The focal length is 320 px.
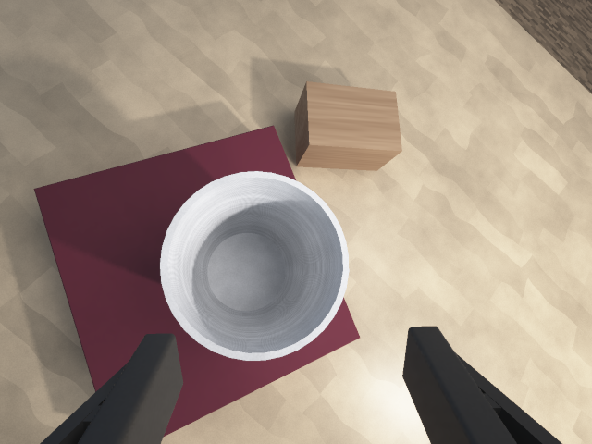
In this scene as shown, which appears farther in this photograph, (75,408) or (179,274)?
(75,408)

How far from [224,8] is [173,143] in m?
0.150

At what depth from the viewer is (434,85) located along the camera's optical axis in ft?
1.151

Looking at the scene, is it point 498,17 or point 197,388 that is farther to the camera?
point 498,17

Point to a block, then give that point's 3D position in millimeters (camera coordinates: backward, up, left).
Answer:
[346,127], at (-261, 77, -41)

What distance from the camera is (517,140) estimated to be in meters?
0.361

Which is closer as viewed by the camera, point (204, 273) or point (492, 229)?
point (204, 273)

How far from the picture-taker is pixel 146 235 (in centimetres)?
21.4

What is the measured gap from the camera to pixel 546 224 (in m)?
0.345

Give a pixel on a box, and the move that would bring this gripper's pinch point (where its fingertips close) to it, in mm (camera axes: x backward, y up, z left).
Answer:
(124, 274), offset (-118, 3, 109)

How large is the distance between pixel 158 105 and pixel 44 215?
0.424ft

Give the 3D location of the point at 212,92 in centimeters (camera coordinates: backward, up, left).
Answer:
(-29.2, 11.8, 7.6)

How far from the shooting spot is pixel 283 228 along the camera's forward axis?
200mm

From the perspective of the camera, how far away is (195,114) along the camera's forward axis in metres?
0.284

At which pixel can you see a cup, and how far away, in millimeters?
[254, 265], 221 millimeters

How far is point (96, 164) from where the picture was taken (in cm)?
25.7

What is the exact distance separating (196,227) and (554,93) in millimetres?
457

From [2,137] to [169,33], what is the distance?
161mm

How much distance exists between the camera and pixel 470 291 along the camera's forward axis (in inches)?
12.11

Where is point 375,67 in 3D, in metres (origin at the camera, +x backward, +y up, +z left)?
(-0.338, 0.163, -0.083)
